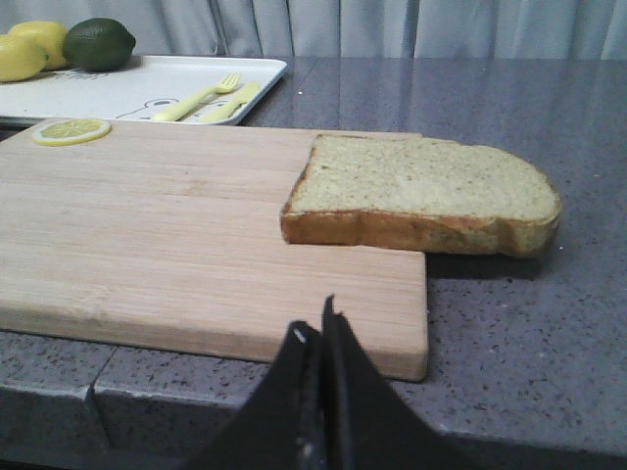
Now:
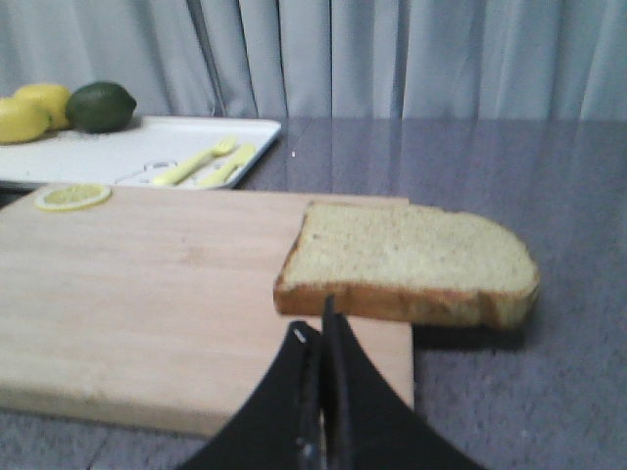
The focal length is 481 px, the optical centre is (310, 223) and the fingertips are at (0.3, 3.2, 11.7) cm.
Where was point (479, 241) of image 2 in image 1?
[497, 172]
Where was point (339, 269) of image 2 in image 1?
[349, 198]
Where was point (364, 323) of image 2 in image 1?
[376, 251]
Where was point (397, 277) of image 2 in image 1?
[410, 205]
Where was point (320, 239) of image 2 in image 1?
[329, 170]
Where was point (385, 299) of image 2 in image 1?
[398, 226]
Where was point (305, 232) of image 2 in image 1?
[313, 163]
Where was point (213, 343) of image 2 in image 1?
[218, 268]
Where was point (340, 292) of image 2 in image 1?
[350, 218]
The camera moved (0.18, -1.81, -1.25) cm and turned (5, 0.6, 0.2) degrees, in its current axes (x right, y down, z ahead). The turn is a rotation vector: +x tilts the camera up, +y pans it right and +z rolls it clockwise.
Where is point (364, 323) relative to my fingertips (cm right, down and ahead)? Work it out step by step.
In image 1: (376, 251)
Lens distortion: small
Corrected for the turn = (376, 251) rotated by (-5, -0.6, -0.2) degrees = (372, 293)
Shift in y = 293 - 323 = -30 px
Pixels from centre = 293 - 223 = 70 px
Depth = (focal length × move down - pixels from centre × move ahead) / shift = (481 × (-1.81) - 70 × (-1.25)) / (-30) = (-870.61 - (-87.5)) / (-30) = -783.11 / (-30) = 26.1 cm
Right of the camera = (x - centre x) × depth / focal length = (364 - 310) × 26.1 / 481 = 2.9 cm
Down from the camera = (y - centre y) × depth / focal length = (323 - 223) × 26.1 / 481 = 5.4 cm
From the fingertips = (right, down, depth) - fingertips = (2.9, 5.4, 26.1) - (0.3, 3.2, 11.7) = (2.6, 2.2, 14.4) cm
Is that point where the fingertips would close? no
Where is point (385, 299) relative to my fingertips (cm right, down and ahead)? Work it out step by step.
In image 1: (398, 226)
Lens distortion: small
Corrected for the turn = (398, 226) rotated by (-5, -0.6, -0.2) degrees = (393, 268)
Shift in y = 268 - 299 = -31 px
Pixels from centre = 268 - 223 = 45 px
Depth = (focal length × move down - pixels from centre × move ahead) / shift = (481 × (-1.81) - 45 × (-1.25)) / (-31) = (-870.61 - (-56.25)) / (-31) = -814.36 / (-31) = 26.3 cm
Right of the camera = (x - centre x) × depth / focal length = (385 - 310) × 26.3 / 481 = 4.1 cm
Down from the camera = (y - centre y) × depth / focal length = (299 - 223) × 26.3 / 481 = 4.2 cm
From the fingertips = (right, down, depth) - fingertips = (4.1, 4.2, 26.3) - (0.3, 3.2, 11.7) = (3.8, 1.0, 14.6) cm
Is that point where the fingertips would close? no
